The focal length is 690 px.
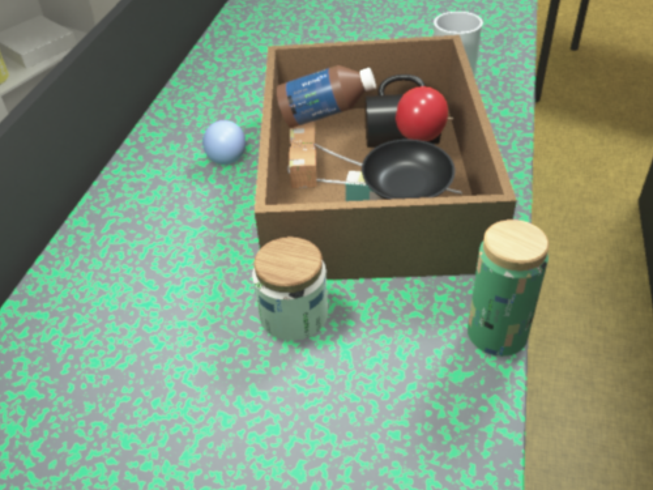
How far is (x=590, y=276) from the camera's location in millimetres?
1702

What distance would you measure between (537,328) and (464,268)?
0.80 meters

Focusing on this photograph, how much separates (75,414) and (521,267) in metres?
0.50

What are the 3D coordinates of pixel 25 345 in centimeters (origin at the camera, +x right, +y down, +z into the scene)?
(-36.5, 12.2, 81.8)

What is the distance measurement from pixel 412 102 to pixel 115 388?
53.5cm

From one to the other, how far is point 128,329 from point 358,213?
313mm

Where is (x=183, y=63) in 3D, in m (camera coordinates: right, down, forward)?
(-0.274, -0.348, 1.299)

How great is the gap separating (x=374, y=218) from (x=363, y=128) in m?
0.34

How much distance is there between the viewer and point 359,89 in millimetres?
988

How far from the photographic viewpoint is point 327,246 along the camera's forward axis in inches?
32.88

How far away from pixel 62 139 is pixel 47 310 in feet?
0.87

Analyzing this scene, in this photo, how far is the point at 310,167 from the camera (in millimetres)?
978

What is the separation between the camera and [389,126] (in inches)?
40.11

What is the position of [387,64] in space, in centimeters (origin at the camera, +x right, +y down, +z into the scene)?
(9.7, -28.8, 109.9)

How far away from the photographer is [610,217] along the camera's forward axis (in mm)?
1850

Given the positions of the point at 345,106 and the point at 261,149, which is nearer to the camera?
the point at 261,149

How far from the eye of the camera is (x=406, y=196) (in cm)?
86.5

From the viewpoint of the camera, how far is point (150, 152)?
1.09 meters

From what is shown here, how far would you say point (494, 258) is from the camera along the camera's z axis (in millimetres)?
690
